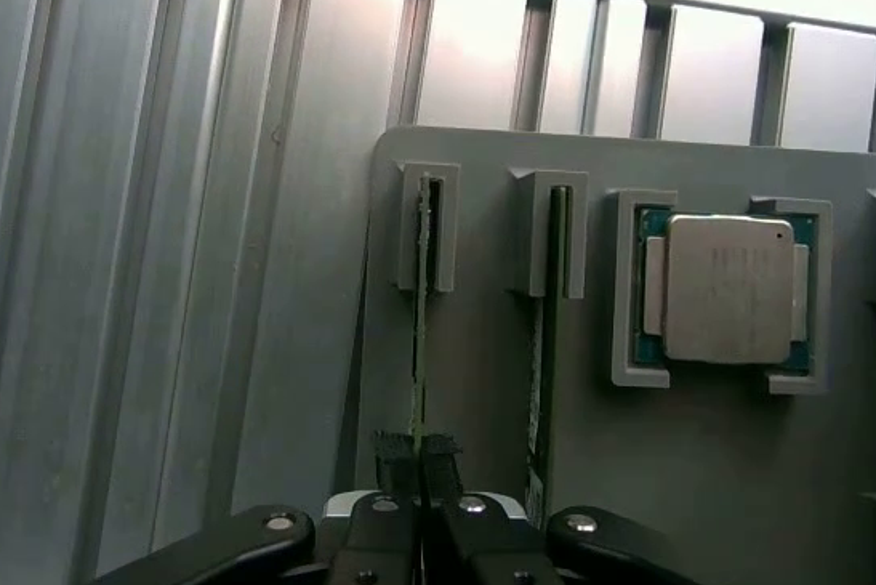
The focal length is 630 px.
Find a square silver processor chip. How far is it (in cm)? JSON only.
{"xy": [729, 262], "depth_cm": 18.1}
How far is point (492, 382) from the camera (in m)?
0.19
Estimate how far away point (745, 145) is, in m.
0.21
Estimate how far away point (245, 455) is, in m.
0.20
